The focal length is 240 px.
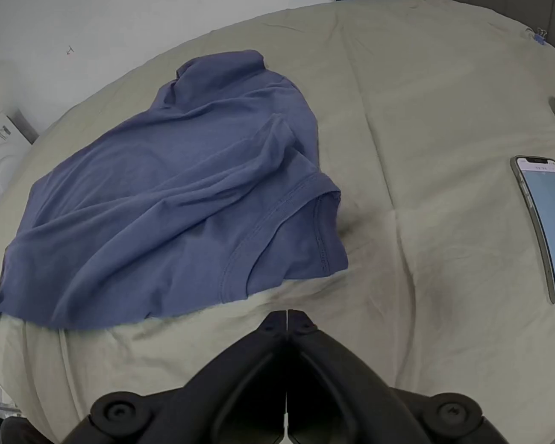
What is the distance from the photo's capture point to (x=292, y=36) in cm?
40.5

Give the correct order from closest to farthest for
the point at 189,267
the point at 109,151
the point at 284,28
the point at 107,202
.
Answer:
1. the point at 189,267
2. the point at 107,202
3. the point at 109,151
4. the point at 284,28

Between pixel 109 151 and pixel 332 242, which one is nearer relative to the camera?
pixel 332 242

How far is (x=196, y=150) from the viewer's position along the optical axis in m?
0.26

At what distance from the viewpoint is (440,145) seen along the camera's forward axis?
0.18m

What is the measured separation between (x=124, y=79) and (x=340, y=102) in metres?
0.84

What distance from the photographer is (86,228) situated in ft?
0.81

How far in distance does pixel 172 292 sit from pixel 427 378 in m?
0.19

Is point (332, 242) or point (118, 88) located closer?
point (332, 242)

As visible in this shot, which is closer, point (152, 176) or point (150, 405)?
point (150, 405)

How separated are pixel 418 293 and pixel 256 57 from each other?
344 mm

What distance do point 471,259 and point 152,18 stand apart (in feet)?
3.89

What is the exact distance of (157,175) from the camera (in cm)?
25.6

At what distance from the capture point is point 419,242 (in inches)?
5.94

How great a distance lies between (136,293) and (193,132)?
0.648ft

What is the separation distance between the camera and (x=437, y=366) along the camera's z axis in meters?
0.11

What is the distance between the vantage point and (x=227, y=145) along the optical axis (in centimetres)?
24.6

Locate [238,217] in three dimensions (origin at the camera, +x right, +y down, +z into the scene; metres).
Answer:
(-0.031, -0.003, 0.191)

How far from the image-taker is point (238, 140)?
0.24 meters

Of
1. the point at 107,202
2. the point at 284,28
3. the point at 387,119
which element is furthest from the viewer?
the point at 284,28

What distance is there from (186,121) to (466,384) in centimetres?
39.1

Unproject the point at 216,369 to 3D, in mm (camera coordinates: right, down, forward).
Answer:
(-20, 47, 67)

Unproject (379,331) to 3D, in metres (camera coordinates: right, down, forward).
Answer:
(0.062, 0.069, 0.132)
